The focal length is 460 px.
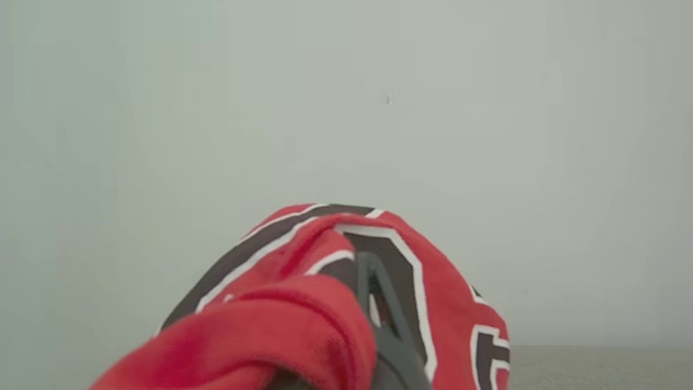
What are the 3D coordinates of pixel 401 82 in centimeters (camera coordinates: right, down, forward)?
(6.5, -13.4, 56.5)

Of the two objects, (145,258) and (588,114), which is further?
(145,258)

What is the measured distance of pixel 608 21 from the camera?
0.525m

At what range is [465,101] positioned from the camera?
563 mm

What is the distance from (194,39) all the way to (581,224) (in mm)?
535

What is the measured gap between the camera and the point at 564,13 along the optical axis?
0.529m

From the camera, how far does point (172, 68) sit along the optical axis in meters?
0.589

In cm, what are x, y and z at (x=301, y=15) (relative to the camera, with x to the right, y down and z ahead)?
(-5.3, -20.9, 56.0)

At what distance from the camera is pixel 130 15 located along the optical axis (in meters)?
0.579

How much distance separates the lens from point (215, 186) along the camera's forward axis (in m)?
0.620

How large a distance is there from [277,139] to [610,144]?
0.410 m

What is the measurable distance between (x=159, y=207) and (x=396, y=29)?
386 mm

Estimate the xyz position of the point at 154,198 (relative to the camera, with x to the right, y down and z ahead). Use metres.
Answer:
(-0.262, 0.006, 0.633)

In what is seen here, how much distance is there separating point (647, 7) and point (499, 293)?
0.378 m

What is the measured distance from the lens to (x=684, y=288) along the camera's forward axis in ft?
1.925

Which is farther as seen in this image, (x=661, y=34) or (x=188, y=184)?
(x=188, y=184)

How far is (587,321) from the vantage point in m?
0.614

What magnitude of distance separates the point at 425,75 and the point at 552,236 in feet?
0.862

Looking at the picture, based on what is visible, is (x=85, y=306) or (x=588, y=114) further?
(x=85, y=306)

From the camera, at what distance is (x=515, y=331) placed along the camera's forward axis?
62.7cm

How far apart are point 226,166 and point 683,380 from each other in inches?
21.77
